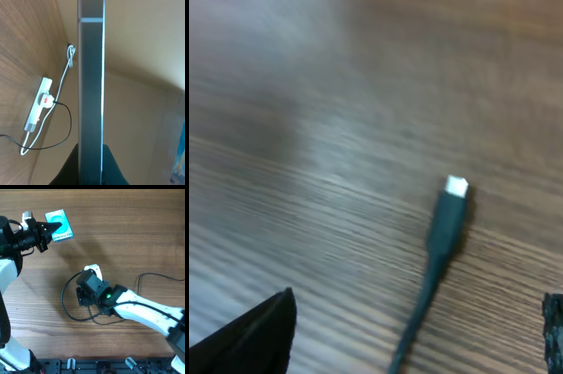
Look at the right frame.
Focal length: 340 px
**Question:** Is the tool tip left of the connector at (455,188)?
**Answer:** Yes

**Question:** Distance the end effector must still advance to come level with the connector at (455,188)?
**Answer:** Around 4.8 centimeters to go.

